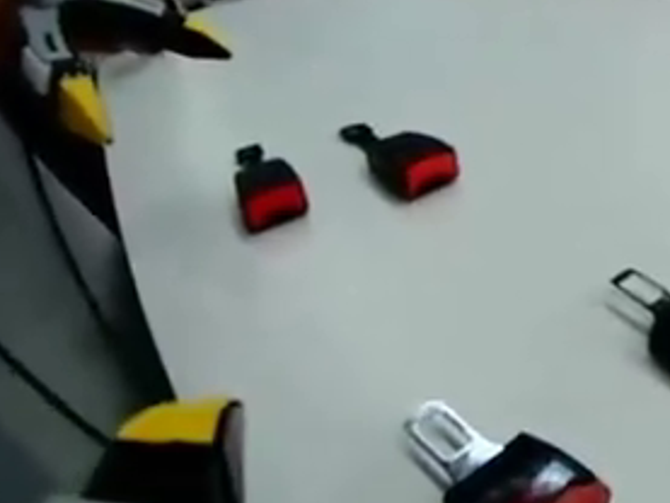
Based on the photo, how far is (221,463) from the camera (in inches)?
3.83

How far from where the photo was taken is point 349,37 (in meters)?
0.829

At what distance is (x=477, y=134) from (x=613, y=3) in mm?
711

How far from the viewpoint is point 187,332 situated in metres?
0.308

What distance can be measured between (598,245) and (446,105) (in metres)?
0.273

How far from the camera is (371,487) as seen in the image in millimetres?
204

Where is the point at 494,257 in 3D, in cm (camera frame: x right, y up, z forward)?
(9.7, -0.4, 30.2)

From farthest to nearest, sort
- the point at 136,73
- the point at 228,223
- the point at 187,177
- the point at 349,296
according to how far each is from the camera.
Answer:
the point at 136,73 → the point at 187,177 → the point at 228,223 → the point at 349,296

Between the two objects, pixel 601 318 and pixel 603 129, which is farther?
pixel 603 129

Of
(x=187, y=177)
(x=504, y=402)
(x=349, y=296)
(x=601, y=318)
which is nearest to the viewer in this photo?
(x=504, y=402)

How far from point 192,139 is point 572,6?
0.778 metres

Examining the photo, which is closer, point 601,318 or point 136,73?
point 601,318

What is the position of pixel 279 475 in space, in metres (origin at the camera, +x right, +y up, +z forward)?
(-0.031, -0.101, 0.218)

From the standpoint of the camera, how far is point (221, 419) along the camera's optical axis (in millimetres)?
110

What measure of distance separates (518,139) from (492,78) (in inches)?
6.89

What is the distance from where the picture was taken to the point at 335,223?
371mm

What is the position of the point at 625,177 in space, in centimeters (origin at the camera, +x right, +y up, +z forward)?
(21.8, 5.4, 33.8)

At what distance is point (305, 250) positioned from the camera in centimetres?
35.0

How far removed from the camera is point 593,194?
332 mm

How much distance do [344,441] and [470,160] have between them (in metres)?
0.265

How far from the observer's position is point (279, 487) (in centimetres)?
21.3

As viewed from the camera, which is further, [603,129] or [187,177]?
[187,177]

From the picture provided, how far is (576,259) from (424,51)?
49.9cm
